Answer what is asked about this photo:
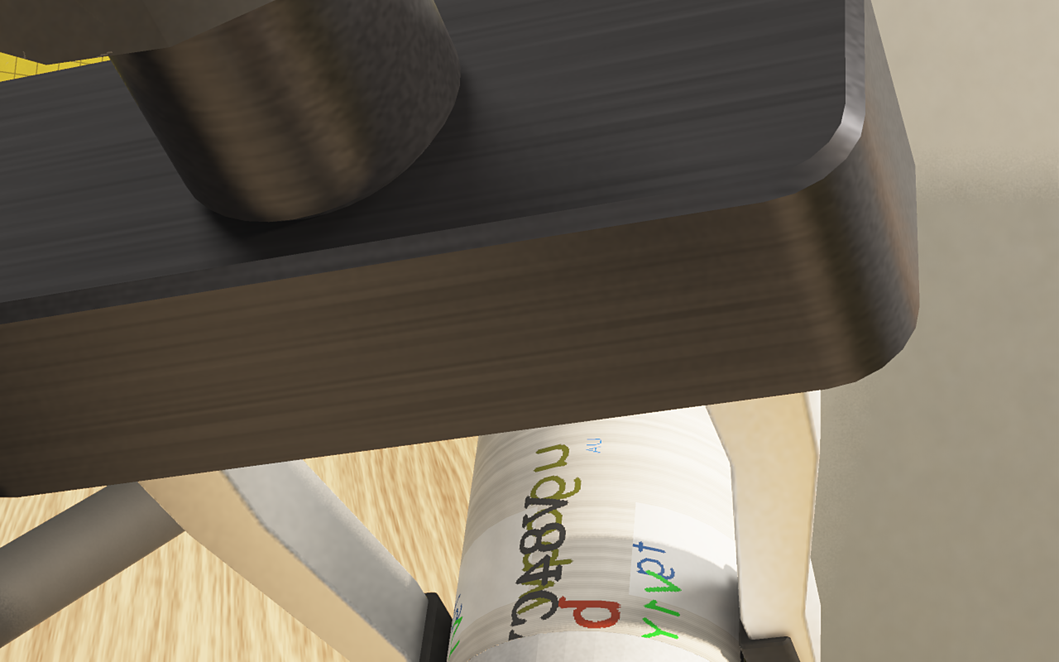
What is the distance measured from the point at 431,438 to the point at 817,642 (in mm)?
106

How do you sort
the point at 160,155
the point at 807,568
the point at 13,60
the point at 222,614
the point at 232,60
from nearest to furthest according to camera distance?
the point at 232,60 < the point at 160,155 < the point at 807,568 < the point at 222,614 < the point at 13,60

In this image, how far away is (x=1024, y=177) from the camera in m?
2.508

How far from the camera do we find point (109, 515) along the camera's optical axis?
587 millimetres

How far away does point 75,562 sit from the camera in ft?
1.872

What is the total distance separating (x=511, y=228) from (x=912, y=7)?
235.2cm

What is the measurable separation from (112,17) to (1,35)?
0.058ft

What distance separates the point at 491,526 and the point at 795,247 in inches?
5.54

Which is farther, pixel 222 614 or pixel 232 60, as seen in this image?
pixel 222 614

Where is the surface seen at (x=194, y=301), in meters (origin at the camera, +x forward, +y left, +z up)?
(0.308, 0.047, 0.004)

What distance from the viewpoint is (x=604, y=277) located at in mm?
296

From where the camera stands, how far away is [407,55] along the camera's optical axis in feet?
0.970

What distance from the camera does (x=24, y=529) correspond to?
2.922ft

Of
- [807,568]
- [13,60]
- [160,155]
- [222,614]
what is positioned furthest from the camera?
[13,60]

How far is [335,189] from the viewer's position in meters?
0.299

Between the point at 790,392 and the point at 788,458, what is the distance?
0.041m

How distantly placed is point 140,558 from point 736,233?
34.7 cm

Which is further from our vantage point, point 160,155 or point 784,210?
point 160,155

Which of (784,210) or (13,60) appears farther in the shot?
(13,60)

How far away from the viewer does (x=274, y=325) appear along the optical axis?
310 mm

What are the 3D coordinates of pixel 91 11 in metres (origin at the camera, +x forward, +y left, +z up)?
(0.257, 0.051, 0.037)

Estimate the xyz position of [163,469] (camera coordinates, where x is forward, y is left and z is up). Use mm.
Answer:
(338, 56, -21)

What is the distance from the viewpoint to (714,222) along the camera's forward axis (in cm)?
28.6
